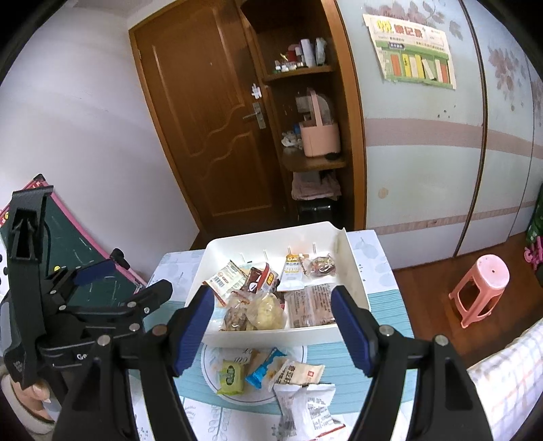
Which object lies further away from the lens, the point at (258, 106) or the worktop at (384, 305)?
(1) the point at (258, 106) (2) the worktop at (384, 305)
(1)
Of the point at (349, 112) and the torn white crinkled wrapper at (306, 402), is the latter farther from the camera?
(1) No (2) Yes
(1)
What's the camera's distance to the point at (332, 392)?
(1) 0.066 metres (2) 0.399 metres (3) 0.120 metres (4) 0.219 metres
(4)
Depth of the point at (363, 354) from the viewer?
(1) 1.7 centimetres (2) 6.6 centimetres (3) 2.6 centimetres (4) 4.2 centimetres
(2)
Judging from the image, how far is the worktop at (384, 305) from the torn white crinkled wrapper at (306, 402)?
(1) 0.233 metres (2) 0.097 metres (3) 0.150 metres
(1)
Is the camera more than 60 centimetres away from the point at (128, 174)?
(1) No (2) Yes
(2)
